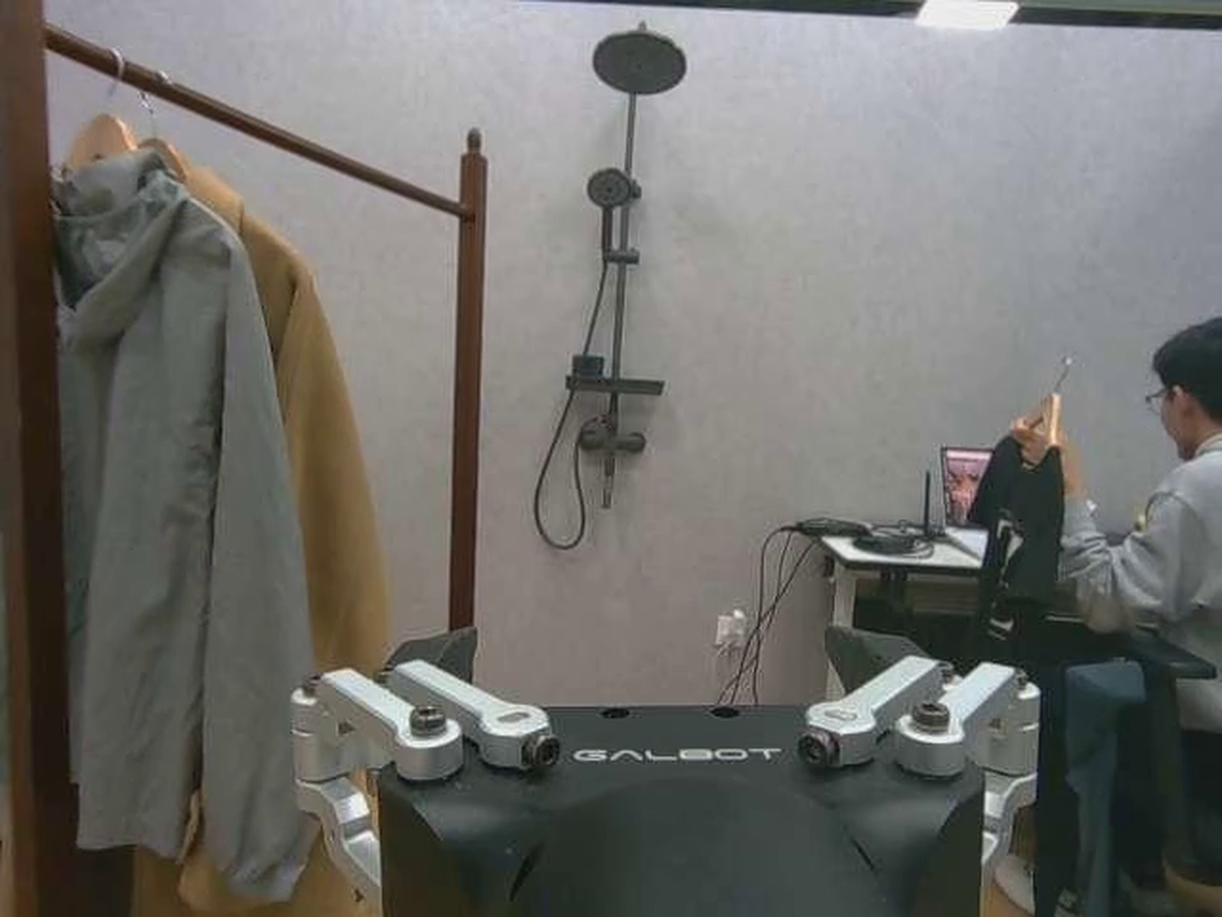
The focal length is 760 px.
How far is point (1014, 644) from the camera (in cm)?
144.4
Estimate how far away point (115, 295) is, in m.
0.720
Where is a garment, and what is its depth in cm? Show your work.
Pixel: (184, 564)
Opposite edges: (167, 173), (196, 783)
Apparent size = sqrt((196 - 167)^2 + (783 - 173)^2) = 611 px
Physical size: about 60.9 cm
Depth = focal length * physical size / apparent size = 760 * 60.9 / 611 = 75.8 cm
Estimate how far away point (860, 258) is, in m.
2.211
